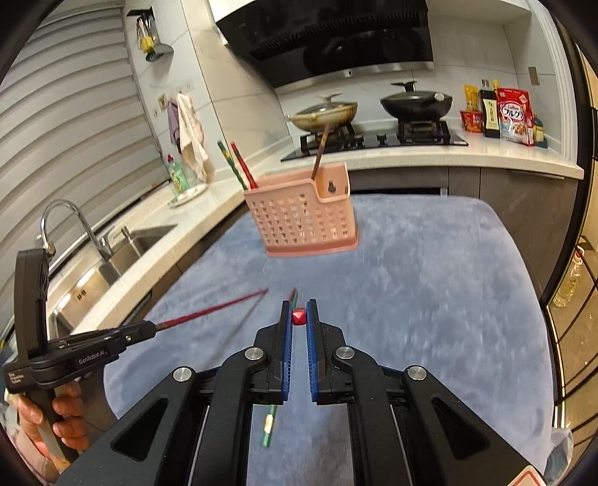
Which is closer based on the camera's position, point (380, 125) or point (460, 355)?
point (460, 355)

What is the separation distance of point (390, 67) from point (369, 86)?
0.582ft

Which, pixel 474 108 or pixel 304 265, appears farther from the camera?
pixel 474 108

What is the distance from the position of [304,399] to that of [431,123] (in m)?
1.02

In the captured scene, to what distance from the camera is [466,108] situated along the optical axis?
807mm

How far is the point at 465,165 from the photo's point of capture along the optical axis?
56.6 centimetres

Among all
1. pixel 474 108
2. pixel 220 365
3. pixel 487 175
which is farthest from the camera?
pixel 474 108

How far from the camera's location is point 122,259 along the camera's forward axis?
29.12 inches

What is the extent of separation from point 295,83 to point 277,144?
0.38 meters

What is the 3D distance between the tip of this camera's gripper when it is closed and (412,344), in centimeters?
18.8

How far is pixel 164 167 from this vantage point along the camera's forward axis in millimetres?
1043

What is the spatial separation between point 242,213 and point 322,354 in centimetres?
73.4

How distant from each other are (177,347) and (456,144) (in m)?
0.96

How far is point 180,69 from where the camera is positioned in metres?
0.67

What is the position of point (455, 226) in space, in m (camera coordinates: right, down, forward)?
(0.305, -0.049, 0.383)

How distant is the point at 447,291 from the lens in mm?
281

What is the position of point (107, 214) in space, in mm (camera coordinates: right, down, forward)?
(-889, -170, 781)

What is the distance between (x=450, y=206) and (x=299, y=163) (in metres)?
0.57

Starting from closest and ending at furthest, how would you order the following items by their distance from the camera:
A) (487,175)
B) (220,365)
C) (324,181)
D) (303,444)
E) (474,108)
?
(303,444) → (220,365) → (324,181) → (487,175) → (474,108)

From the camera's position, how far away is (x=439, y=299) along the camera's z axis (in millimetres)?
276

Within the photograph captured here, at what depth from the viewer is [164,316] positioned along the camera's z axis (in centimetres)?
39.8

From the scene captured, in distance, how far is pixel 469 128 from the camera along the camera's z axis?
0.76 m

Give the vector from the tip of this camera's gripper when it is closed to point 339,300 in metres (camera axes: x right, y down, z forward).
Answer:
(0.056, 0.035, 0.203)

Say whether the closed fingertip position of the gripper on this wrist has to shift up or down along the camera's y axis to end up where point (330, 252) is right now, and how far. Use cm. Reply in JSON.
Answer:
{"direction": "up", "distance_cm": 3.5}

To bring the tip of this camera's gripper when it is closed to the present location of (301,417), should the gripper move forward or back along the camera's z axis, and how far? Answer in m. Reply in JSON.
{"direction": "forward", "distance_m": 0.077}

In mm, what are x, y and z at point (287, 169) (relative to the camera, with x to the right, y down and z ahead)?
(-47, -305, 827)
